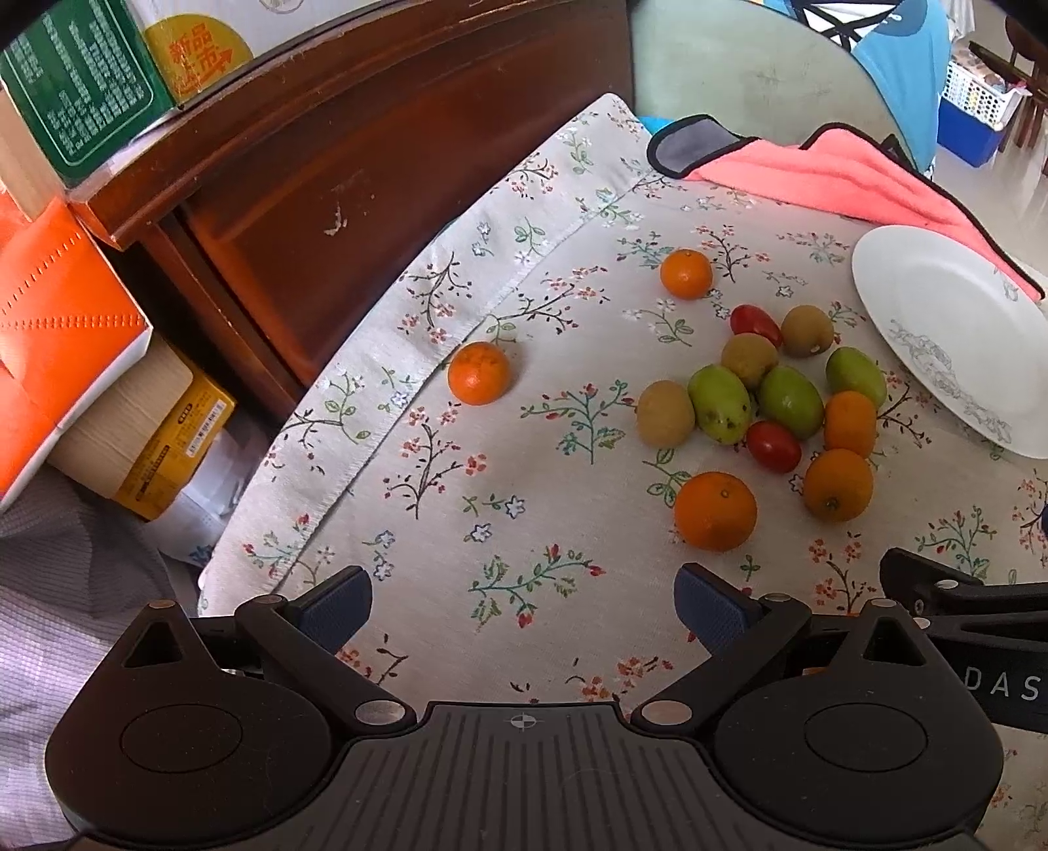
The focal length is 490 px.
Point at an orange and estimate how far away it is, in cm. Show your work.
Pixel: (714, 509)
Edge pixels: (706, 549), (725, 473)
Size in the image = √((725 − 706)² + (549 − 473)²) = 78 px
Actual size ≈ 3.0 cm
Distance = focal length × actual size / size in the image = 490 × 3.0 / 78 = 18.8 cm
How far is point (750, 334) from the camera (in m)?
0.21
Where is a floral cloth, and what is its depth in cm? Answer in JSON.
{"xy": [522, 550], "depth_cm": 20.1}
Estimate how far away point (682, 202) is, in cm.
31.3
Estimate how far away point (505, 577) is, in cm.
19.6
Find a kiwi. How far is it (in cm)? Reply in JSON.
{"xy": [805, 326], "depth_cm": 21.3}
